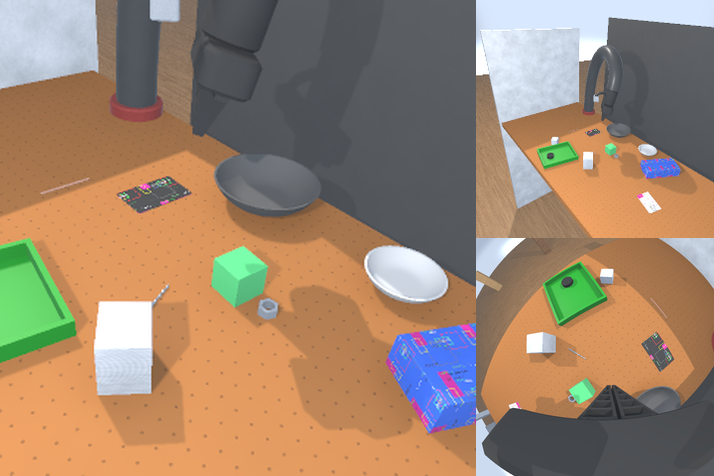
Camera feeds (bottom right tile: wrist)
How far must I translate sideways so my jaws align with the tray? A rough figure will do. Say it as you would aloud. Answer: Three inches left
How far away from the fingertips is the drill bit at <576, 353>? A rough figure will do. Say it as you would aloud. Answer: Seven inches
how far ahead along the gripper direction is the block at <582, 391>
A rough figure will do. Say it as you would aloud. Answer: Four inches
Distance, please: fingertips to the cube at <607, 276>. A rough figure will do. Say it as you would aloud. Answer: Ten inches
